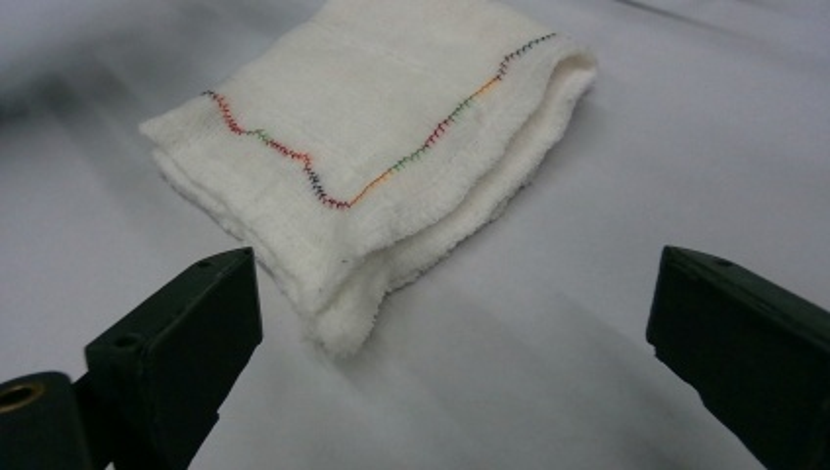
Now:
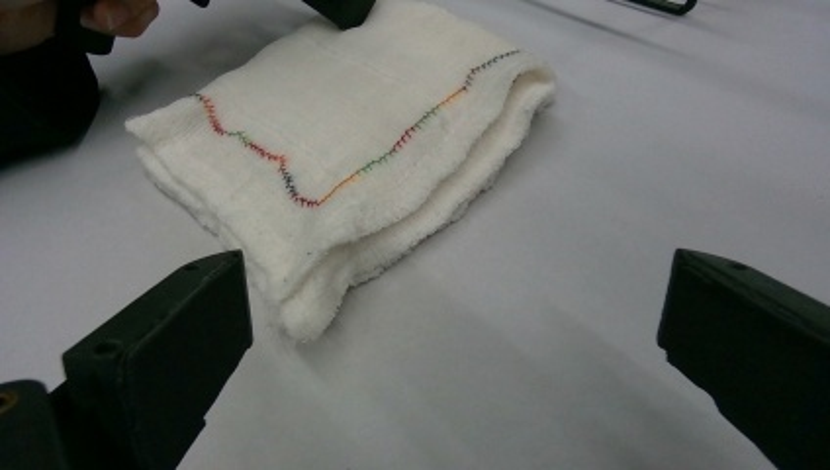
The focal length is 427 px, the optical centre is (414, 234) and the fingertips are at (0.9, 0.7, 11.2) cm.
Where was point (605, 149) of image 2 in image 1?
[652, 139]
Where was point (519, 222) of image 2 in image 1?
[563, 220]
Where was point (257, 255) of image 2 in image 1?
[286, 262]
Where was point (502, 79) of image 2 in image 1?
[541, 66]
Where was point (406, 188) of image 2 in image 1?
[441, 187]
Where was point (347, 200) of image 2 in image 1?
[380, 201]
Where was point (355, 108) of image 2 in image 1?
[382, 102]
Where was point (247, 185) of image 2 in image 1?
[271, 186]
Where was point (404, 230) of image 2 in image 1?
[441, 231]
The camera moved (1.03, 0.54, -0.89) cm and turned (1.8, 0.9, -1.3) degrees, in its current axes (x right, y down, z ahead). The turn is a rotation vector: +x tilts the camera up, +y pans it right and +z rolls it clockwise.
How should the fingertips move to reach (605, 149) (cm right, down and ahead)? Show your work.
In image 1: (652, 139)
Lens distortion: small
Corrected for the turn = (652, 139) rotated by (-1.8, -0.9, 1.3) degrees = (644, 159)
Parallax in x = 644 − 605 = 39 px
Pixels from centre = 644 − 414 = 230 px
Depth = (focal length × move right − pixels from centre × move ahead) / parallax = (427 × 1.03 − 230 × (-0.89)) / 39 = (439.81 − (-204.7)) / 39 = 644.51 / 39 = 16.5 cm
Right of the camera = (x − centre x) × depth / focal length = (605 − 414) × 16.5 / 427 = 7.4 cm
Down from the camera = (y − centre y) × depth / focal length = (149 − 234) × 16.5 / 427 = -3.3 cm
Offset = (right, down, depth) − fingertips = (7.4, -3.3, 16.5) − (0.9, 0.7, 11.2) = (6.5, -4.0, 5.3) cm
Would closing now pinch that exact spot? no
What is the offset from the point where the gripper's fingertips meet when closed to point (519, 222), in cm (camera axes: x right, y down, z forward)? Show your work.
In image 1: (563, 220)
Lens distortion: small
Corrected for the turn = (563, 220) rotated by (-1.8, -0.9, 1.3) degrees = (556, 237)
Parallax in x = 556 − 519 = 37 px
Pixels from centre = 556 − 414 = 142 px
Depth = (focal length × move right − pixels from centre × move ahead) / parallax = (427 × 1.03 − 142 × (-0.89)) / 37 = (439.81 − (-126.38)) / 37 = 566.19 / 37 = 15.3 cm
Right of the camera = (x − centre x) × depth / focal length = (519 − 414) × 15.3 / 427 = 3.8 cm
Down from the camera = (y − centre y) × depth / focal length = (222 − 234) × 15.3 / 427 = -0.4 cm
Offset = (right, down, depth) − fingertips = (3.8, -0.4, 15.3) − (0.9, 0.7, 11.2) = (2.9, -1.1, 4.1) cm
Would closing now pinch that exact spot? no
